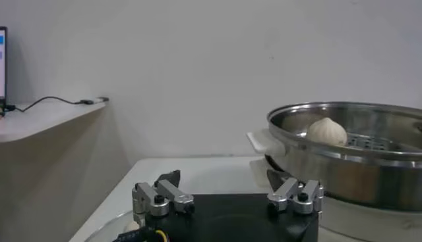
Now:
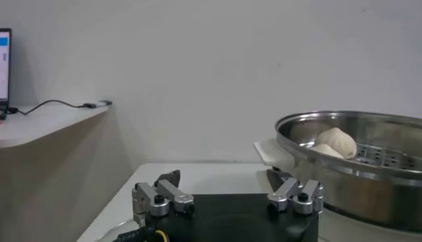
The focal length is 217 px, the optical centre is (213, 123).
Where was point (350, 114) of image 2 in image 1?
[340, 105]
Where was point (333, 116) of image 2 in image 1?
[323, 107]
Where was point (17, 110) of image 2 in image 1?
[15, 108]
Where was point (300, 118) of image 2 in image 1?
[292, 109]
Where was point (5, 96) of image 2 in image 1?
[2, 94]
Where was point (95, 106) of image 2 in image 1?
[92, 102]
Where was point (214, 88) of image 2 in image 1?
[209, 83]
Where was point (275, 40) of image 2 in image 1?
[268, 34]
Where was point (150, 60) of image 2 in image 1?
[145, 56]
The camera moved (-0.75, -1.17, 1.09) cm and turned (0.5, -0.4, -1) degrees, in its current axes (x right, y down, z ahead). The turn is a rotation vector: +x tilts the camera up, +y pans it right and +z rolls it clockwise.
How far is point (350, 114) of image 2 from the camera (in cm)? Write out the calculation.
Same point in image 1: (340, 105)
Lens distortion: small
Corrected for the turn = (340, 105) rotated by (-0.5, 0.4, 1) degrees = (342, 109)
Shift in x = 342 - 350 = -8 px, too small to triangulate
Depth ≈ 46.7 cm
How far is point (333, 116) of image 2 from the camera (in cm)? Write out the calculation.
Same point in image 1: (323, 107)
Lens distortion: small
Corrected for the turn = (323, 107) rotated by (-0.5, 0.4, 1) degrees = (325, 111)
Shift in x = 325 - 333 = -8 px, too small to triangulate
Depth ≈ 47.3 cm
